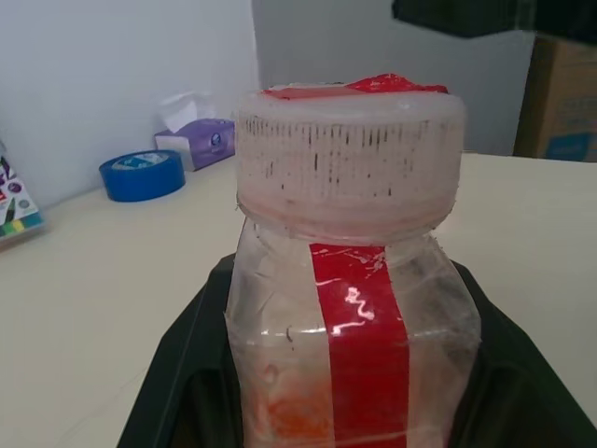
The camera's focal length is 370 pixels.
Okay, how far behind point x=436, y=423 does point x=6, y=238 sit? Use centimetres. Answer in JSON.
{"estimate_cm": 36.0}
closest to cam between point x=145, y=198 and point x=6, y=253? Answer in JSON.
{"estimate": "point x=6, y=253"}
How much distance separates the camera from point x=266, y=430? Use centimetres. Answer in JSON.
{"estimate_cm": 6.1}
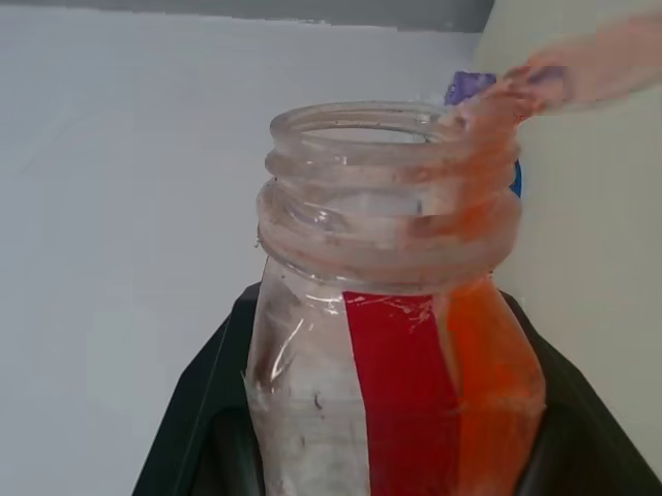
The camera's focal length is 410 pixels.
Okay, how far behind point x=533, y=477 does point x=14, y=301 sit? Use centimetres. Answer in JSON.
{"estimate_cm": 43.9}
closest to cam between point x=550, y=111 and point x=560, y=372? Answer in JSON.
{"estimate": "point x=560, y=372"}
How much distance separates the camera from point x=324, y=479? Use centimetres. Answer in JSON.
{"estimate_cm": 6.4}
